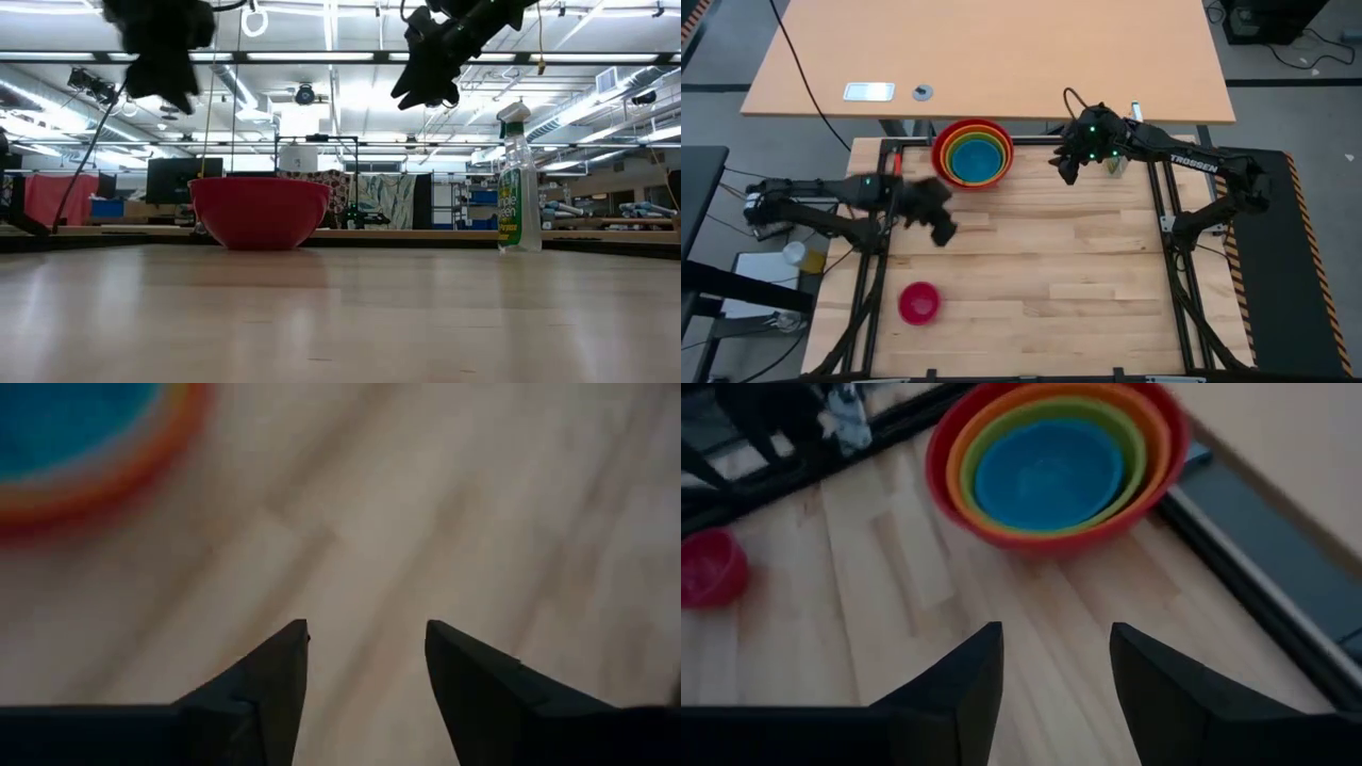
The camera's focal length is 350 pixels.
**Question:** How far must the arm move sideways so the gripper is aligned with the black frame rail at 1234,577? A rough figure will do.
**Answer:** 19 cm right

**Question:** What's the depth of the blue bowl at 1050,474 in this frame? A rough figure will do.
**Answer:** 40 cm

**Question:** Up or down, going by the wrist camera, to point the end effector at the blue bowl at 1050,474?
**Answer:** up

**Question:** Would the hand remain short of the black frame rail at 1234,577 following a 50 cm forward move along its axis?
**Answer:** nope

